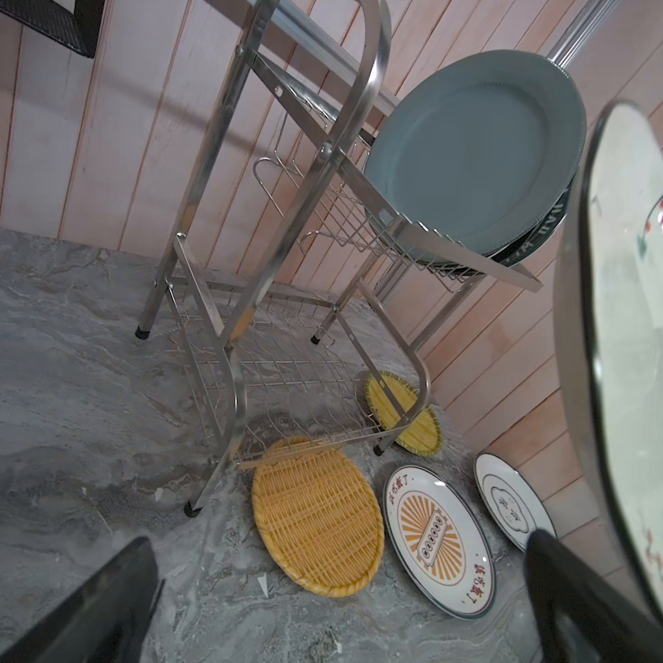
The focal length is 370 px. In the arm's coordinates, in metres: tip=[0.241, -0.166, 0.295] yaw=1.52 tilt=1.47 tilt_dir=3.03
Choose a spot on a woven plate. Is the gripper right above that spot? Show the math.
Woven plate: at (314, 516)
Going straight down, the gripper lands: below the image
Offset right in the image: about 0.139 m
Offset up in the image: about 0.211 m
Image right, in the arm's axes = (cos(yaw), sin(yaw)) = (cos(1.52), sin(1.52)) = (0.051, 0.999)
Image up, in the arm's axes = (-sin(yaw), cos(yaw)) = (-0.999, 0.051)
Move = offset right * image right + offset up * image up = 0.139 * (0.051, 0.999) + 0.211 * (-0.999, 0.051) = (-0.204, 0.150) m
Goal = tip + move = (0.241, -0.166) + (-0.204, 0.150) = (0.037, -0.016) m
Distance to move = sqrt((-0.204)^2 + 0.150^2) = 0.253 m
Lined up (within 0.02 m)? 0.253 >= 0.02, so no
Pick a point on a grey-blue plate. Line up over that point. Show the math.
Grey-blue plate: at (468, 148)
Going straight down, the gripper lands: below the image
Offset right in the image: about 0.110 m
Offset up in the image: about 0.407 m
Image right, in the arm's axes = (cos(yaw), sin(yaw)) = (cos(1.52), sin(1.52)) = (0.051, 0.999)
Image up, in the arm's axes = (-sin(yaw), cos(yaw)) = (-0.999, 0.051)
Move = offset right * image right + offset up * image up = 0.110 * (0.051, 0.999) + 0.407 * (-0.999, 0.051) = (-0.401, 0.131) m
Goal = tip + move = (0.241, -0.166) + (-0.401, 0.131) = (-0.160, -0.035) m
Distance to move = sqrt((-0.401)^2 + 0.131^2) = 0.422 m
Lined up before the move (within 0.02 m)? 0.422 >= 0.02, so no
